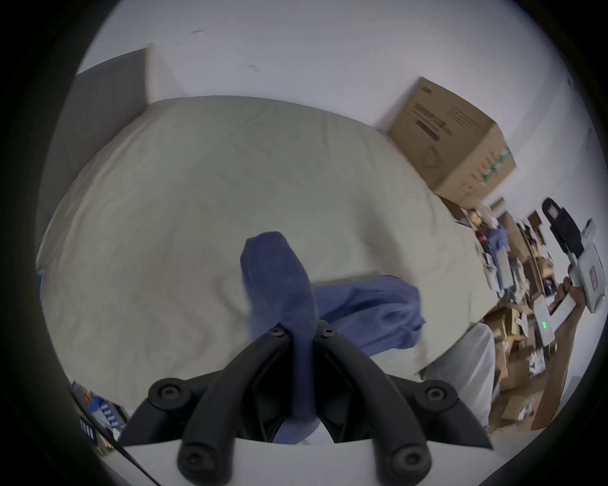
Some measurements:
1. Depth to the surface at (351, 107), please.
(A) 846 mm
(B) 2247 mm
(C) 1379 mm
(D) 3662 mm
A
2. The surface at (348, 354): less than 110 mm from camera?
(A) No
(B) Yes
B
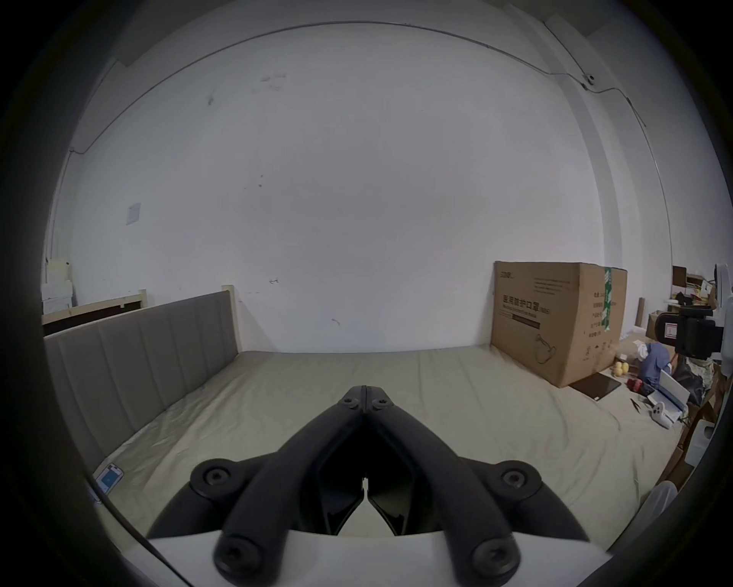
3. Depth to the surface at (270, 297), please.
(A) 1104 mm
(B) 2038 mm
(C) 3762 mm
A
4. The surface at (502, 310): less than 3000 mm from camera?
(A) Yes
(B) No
A
